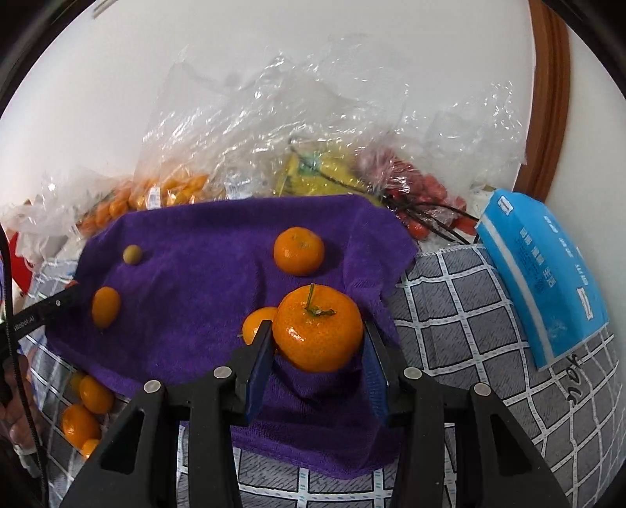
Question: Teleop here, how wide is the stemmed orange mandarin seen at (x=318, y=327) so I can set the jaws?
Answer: Approximately 4.1cm.

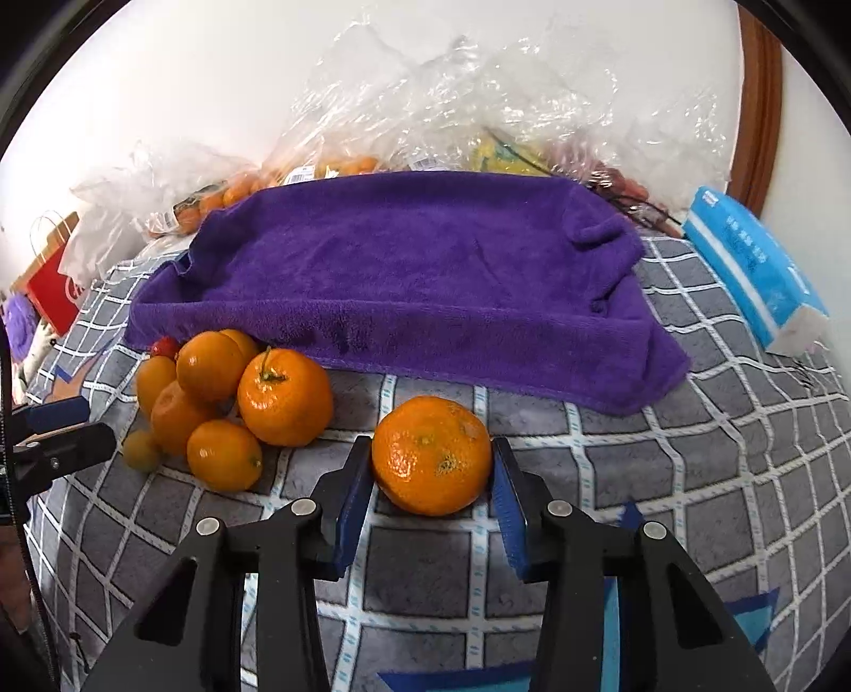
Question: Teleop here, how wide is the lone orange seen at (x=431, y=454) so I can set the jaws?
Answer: Approximately 4.1cm.

